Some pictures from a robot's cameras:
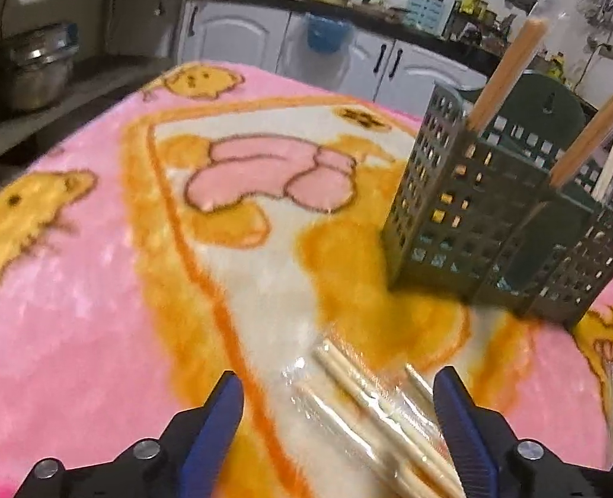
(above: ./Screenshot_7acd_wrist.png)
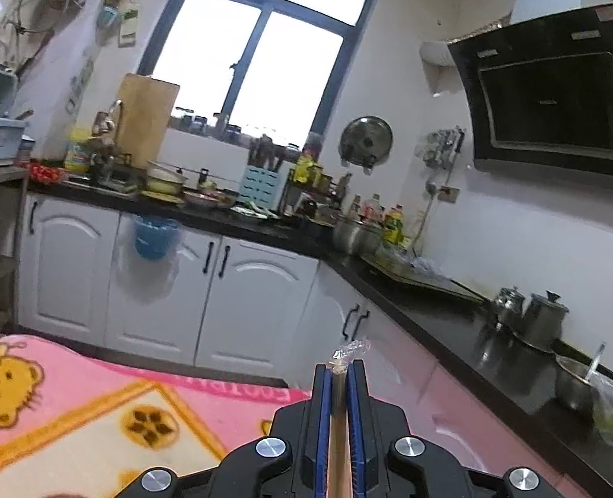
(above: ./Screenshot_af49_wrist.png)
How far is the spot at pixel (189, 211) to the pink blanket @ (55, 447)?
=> Roughly 108.5 centimetres.
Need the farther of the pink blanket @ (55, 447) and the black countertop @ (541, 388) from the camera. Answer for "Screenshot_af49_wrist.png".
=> The black countertop.
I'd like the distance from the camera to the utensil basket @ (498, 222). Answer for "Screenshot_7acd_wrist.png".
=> Roughly 19.4 centimetres.
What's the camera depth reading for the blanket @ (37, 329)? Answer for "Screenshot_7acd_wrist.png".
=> Roughly 14.1 centimetres.
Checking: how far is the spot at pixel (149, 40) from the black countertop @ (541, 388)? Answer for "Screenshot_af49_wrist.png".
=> Roughly 221.2 centimetres.
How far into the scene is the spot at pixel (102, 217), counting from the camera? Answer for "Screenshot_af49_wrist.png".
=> Roughly 122.5 centimetres.
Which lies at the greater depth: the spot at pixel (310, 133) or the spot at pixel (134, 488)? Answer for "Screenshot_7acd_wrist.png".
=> The spot at pixel (310, 133).
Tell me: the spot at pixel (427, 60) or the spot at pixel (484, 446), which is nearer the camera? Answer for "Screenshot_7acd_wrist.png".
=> The spot at pixel (484, 446).
